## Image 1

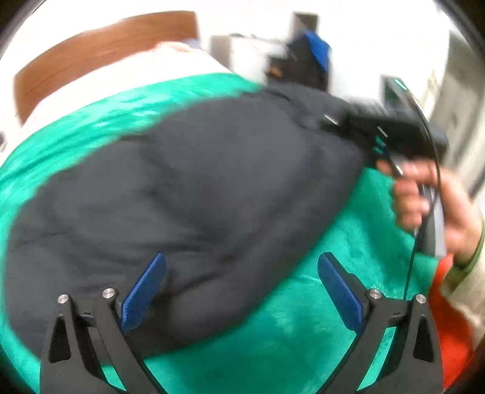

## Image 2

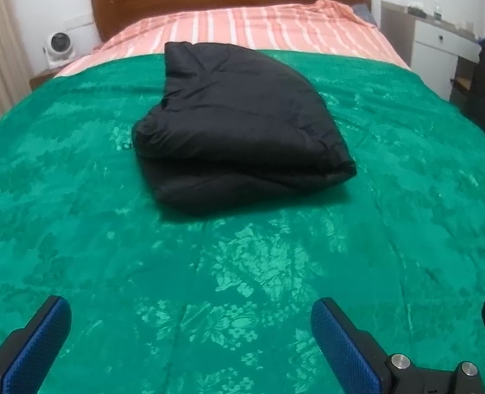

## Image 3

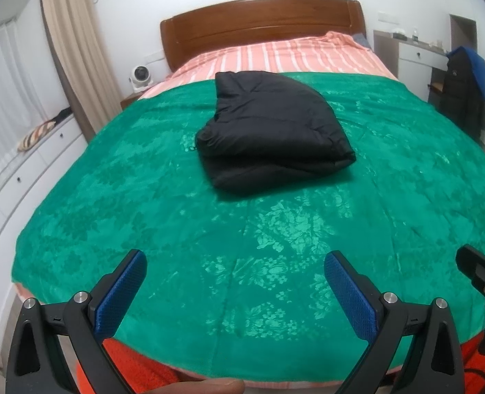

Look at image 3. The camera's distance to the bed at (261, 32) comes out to 1407 mm.
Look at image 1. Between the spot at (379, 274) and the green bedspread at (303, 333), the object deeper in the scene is the spot at (379, 274).
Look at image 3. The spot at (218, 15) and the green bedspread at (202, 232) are 1921 mm apart.
